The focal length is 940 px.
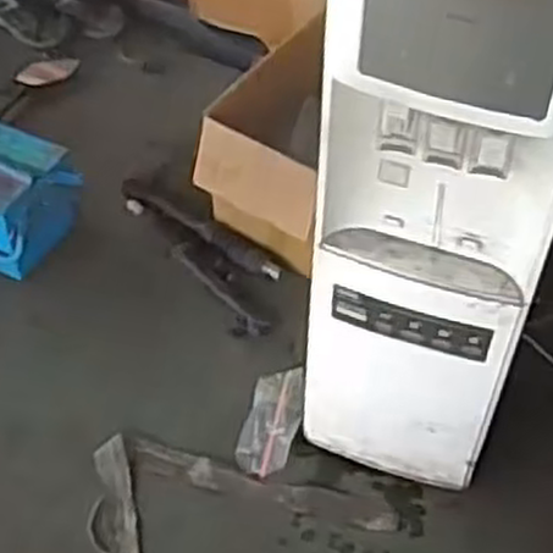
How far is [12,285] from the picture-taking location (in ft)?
6.336

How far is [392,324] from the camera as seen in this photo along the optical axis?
138.1cm

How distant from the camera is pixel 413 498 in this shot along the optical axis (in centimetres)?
164.8

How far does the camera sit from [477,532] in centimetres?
159.3

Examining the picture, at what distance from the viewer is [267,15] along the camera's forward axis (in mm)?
2276

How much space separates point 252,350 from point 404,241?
0.583m

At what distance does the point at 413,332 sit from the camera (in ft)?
4.496

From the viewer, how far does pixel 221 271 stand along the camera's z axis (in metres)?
1.907

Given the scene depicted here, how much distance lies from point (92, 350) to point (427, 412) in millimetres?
662

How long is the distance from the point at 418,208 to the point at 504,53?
345 millimetres

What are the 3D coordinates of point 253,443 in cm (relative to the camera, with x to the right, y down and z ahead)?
(-4.0, 30.6, 175.2)

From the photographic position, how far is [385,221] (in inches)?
51.80

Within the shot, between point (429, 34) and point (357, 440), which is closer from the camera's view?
point (429, 34)

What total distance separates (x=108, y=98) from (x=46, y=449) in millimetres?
1153

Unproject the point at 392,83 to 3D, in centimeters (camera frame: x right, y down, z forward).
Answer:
(12.9, -21.4, 103.0)

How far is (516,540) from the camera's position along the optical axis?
1.581 meters

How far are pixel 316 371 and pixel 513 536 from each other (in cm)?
44.3

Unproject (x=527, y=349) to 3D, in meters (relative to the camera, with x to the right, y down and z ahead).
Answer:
(0.459, 0.133, 1.693)

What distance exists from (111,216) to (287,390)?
0.552 meters
